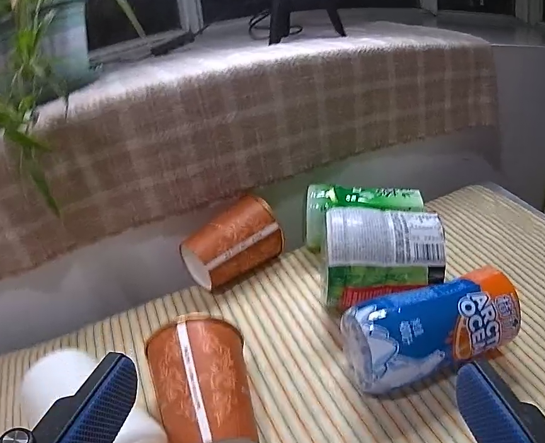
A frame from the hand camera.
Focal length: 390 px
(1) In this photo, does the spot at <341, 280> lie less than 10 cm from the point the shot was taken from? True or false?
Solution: false
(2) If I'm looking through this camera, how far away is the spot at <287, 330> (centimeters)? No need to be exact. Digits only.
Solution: 32
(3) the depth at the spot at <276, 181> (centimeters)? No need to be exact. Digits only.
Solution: 41
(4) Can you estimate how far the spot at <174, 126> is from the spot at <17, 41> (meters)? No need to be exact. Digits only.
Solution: 0.16
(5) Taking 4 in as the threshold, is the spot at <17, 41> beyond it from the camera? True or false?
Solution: true
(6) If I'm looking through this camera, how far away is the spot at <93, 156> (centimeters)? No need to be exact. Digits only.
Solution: 32
